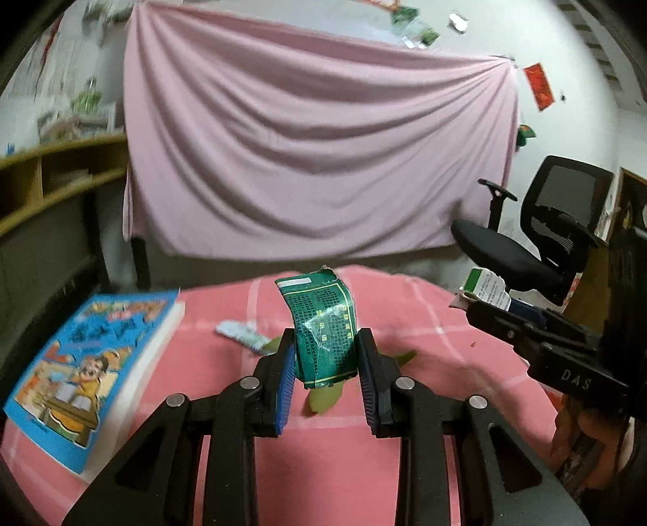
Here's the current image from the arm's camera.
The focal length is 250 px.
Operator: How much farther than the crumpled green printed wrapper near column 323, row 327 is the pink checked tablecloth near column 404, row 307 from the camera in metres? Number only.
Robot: 0.179
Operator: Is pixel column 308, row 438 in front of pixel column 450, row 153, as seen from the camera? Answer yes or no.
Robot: yes
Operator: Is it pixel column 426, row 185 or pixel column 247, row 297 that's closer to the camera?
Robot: pixel column 247, row 297
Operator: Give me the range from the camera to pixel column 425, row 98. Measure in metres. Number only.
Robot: 0.811
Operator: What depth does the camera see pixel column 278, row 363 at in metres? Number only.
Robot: 0.085
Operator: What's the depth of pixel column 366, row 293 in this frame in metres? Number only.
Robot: 0.290
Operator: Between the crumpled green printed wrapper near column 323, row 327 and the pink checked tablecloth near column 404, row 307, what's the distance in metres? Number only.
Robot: 0.204
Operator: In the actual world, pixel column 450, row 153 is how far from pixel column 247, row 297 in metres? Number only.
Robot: 1.110
